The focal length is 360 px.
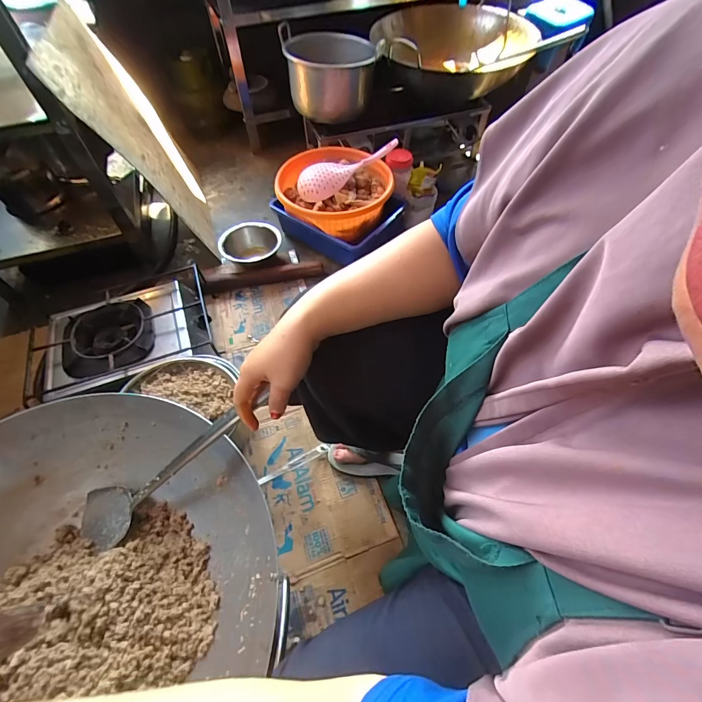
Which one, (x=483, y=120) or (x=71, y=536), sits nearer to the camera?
(x=71, y=536)

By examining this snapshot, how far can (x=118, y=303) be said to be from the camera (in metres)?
0.941

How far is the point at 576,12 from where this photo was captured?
134.9 centimetres

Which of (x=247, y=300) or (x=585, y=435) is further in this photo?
(x=247, y=300)

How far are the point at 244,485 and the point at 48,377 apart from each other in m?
0.684

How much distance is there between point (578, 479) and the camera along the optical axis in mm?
171

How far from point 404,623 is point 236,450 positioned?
34.8cm

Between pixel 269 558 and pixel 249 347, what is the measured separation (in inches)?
24.89

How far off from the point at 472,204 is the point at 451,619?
1.117ft

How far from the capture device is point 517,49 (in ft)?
4.180

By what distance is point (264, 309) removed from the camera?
1109mm

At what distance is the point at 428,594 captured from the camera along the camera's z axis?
324mm

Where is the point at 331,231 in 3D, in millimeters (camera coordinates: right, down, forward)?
(-58, -361, 1104)

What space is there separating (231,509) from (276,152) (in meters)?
1.452

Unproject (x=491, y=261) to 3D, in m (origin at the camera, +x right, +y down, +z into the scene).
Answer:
(0.105, -0.067, 0.273)

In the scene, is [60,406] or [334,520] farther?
[334,520]

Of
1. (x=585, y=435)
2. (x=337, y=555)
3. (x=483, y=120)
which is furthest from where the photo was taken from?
(x=483, y=120)

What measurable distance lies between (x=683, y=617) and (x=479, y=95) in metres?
1.590

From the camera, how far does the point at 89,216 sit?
4.136 feet

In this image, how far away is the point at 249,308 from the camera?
1.104 meters

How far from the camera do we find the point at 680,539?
0.120 m

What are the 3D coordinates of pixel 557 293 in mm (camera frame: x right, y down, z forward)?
(109, -30, 193)

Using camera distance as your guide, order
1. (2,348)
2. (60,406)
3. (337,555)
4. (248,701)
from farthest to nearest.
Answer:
(2,348) → (337,555) → (60,406) → (248,701)
